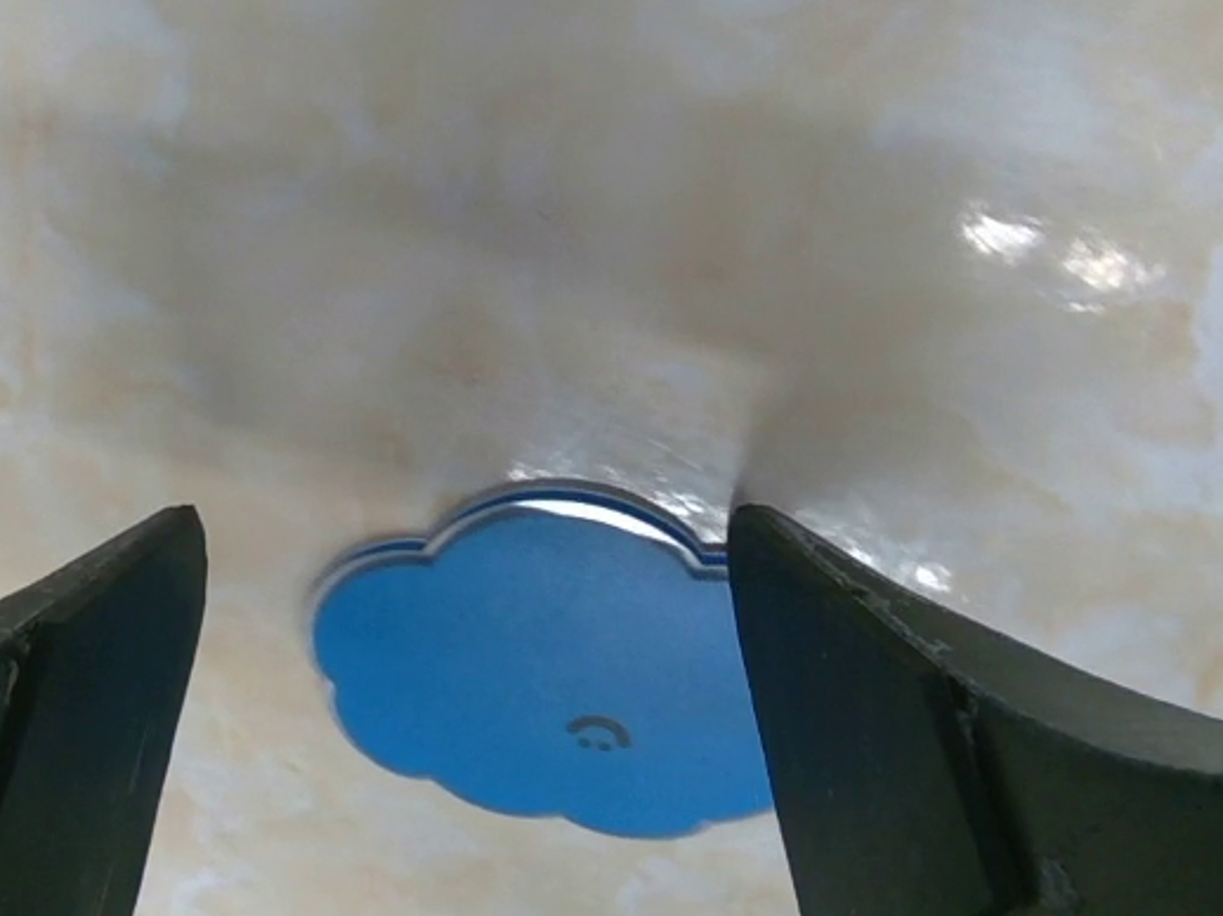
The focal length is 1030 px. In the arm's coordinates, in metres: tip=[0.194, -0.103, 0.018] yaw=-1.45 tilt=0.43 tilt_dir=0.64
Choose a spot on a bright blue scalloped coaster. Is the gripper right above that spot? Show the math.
Bright blue scalloped coaster: at (525, 633)
Going straight down, the gripper lands at: (481, 488)
Offset right in the image ≈ 0.008 m
Offset up in the image ≈ -0.027 m
Image right, in the arm's axes = (cos(yaw), sin(yaw)) = (cos(-1.45), sin(-1.45)) = (0.121, -0.993)
Image up, in the arm's axes = (-sin(yaw), cos(yaw)) = (0.993, 0.121)
Move = offset right × image right + offset up × image up = 0.008 × (0.121, -0.993) + (-0.027) × (0.993, 0.121) = (-0.026, -0.011) m
Goal = tip + move = (0.194, -0.103) + (-0.026, -0.011) = (0.168, -0.114) m
Length of the move = √((-0.026)² + (-0.011)²) = 0.028 m
Lined up (within 0.02 m)? 0.028 ≥ 0.02, so no
